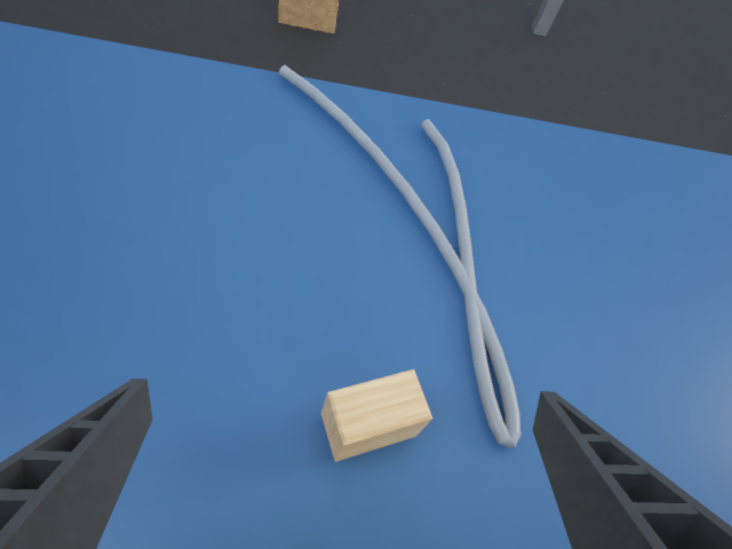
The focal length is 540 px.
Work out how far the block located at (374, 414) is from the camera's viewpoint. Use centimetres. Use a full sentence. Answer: From the viewpoint of this photo, the block located at (374, 414) is 17.9 cm away.
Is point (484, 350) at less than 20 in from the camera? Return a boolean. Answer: true
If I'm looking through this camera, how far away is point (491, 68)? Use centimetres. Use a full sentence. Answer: From the viewpoint of this photo, point (491, 68) is 178.6 cm away.
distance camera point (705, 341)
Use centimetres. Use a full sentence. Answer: From the viewpoint of this photo, point (705, 341) is 24.9 cm away.
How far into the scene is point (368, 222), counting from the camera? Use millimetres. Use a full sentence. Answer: Relative to the camera, point (368, 222) sits at a depth of 252 mm.
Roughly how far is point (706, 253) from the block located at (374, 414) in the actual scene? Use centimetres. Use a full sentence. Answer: The distance of point (706, 253) from the block located at (374, 414) is about 21.1 cm.
